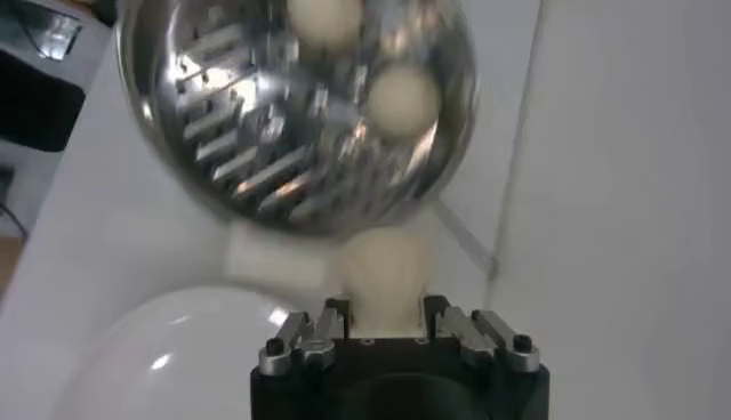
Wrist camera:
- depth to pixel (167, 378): 44.1 centimeters.
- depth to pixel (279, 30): 37.3 centimeters.
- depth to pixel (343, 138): 38.3 centimeters.
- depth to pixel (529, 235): 59.7 centimeters.
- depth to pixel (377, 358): 15.1 centimeters.
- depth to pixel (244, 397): 46.2 centimeters.
